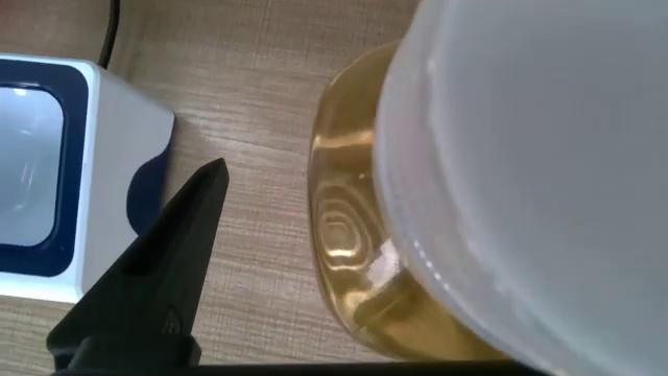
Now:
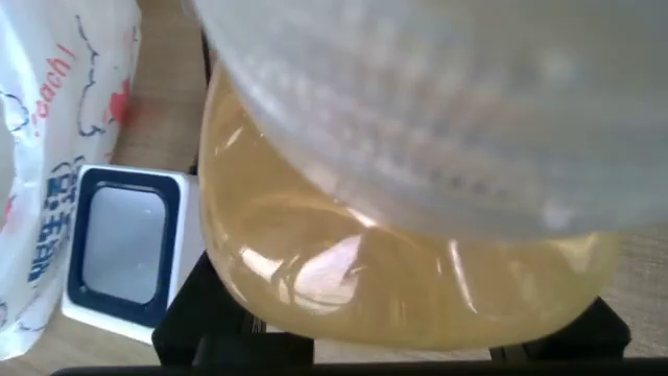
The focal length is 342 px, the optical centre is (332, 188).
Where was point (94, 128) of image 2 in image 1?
out of view
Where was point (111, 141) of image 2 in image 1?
out of view
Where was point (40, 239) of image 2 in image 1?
out of view
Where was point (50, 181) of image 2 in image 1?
out of view
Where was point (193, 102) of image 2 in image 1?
out of view
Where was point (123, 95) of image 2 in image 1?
out of view
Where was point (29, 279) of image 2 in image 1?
out of view
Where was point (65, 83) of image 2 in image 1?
out of view
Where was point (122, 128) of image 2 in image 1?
out of view
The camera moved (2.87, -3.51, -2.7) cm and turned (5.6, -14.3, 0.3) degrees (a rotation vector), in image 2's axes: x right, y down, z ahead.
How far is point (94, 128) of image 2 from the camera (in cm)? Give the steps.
In image 1: out of view, so can't triangulate
Depth by eye ≈ 27.2 cm
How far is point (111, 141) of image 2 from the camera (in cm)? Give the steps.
In image 1: out of view, so can't triangulate
Depth by eye ≈ 29.2 cm
